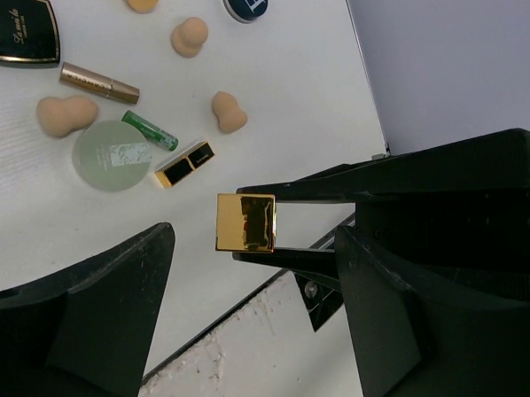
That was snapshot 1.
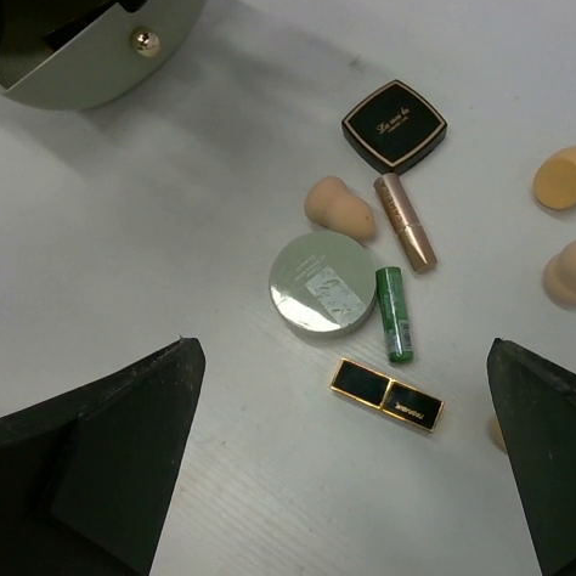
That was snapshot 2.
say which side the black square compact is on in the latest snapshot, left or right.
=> right
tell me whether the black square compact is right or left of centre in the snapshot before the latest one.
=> left
